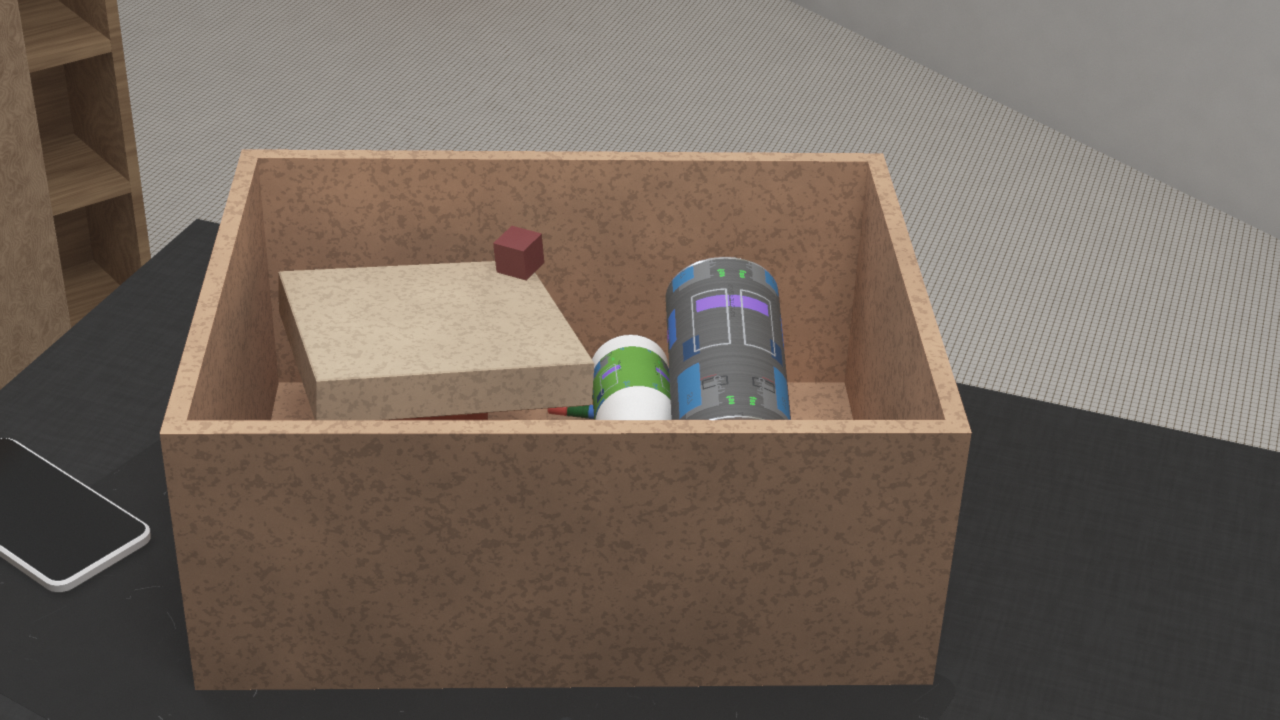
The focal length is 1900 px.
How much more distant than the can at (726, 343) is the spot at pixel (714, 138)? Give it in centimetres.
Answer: ~257.3cm
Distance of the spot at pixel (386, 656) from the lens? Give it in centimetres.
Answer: ~101.3cm
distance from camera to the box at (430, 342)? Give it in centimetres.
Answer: ~106.9cm
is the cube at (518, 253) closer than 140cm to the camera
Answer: yep
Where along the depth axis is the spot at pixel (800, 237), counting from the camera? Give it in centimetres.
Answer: ~121.4cm
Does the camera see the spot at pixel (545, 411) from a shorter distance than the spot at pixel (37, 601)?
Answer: nope
